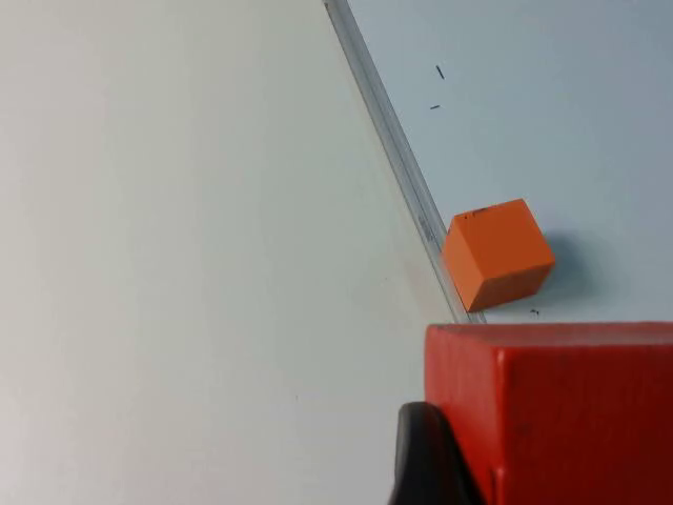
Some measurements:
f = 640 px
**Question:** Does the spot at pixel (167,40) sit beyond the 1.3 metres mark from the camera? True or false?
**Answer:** False.

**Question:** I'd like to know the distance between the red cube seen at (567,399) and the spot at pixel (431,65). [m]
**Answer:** 0.486 metres.

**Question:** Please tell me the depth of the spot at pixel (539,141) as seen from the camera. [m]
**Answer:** 0.502 metres.

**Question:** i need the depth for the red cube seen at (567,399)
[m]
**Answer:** 0.092 metres.

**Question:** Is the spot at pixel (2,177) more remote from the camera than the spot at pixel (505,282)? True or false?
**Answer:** True.

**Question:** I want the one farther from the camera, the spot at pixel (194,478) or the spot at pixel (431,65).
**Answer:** The spot at pixel (431,65).

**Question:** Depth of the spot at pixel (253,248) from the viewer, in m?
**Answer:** 0.457 metres.

